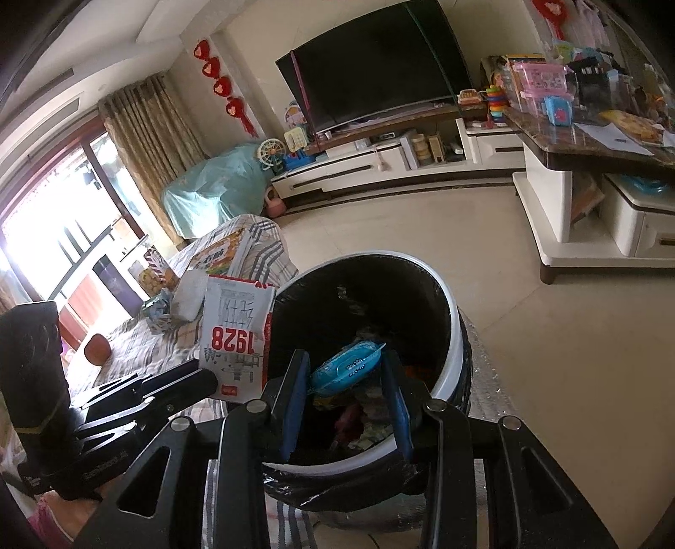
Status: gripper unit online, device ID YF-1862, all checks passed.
Question: Using depth, how far is the surface at [520, 251] from the blue plastic packet seen at [349, 367]?
Answer: around 97.4 centimeters

Question: Need depth of the blue plastic packet seen at [349, 367] from the camera.
Answer: around 10.8 centimeters

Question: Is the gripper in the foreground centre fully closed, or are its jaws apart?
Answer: Open, with its jaws apart

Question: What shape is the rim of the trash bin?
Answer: The rim of the bin is round.

Question: How far does the surface at [520, 251] lie from the point of view of this shot?
Answer: around 80.0 centimeters

Question: What distance separates the spot seen at [236, 338] from the camera?
Answer: around 15.1 centimeters

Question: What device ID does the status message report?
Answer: YF-1862

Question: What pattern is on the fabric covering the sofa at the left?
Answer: Plaid stripes

